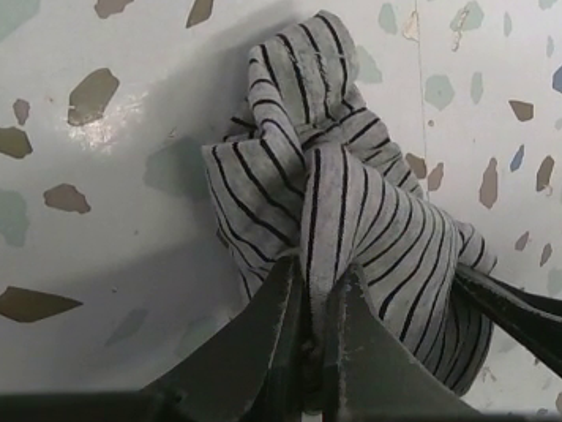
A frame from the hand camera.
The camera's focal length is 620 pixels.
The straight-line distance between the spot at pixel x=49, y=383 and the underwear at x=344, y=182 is 83 millimeters.
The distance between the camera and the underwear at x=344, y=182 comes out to 139 millimeters.
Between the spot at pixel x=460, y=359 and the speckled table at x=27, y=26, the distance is 138 millimeters.
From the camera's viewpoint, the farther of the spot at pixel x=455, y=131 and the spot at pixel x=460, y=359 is the spot at pixel x=455, y=131.
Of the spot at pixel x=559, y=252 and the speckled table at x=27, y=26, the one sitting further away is the spot at pixel x=559, y=252.
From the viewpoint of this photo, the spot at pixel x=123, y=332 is 159 millimeters away.
